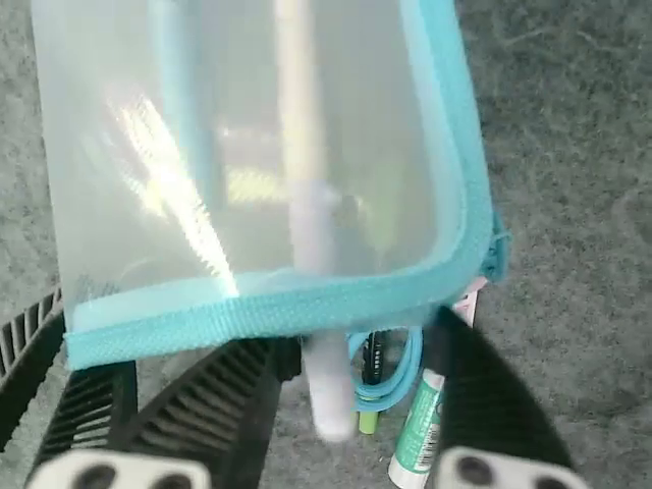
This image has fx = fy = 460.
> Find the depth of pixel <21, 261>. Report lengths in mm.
235 mm, roughly.
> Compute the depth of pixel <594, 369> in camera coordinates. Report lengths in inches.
Estimated at 9 in.
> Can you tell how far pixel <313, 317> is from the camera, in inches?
Looks like 4 in.
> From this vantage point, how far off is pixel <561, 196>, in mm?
Around 204 mm.
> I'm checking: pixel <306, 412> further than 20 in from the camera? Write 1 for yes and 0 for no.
0
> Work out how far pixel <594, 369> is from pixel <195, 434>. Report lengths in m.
Close to 0.21 m.
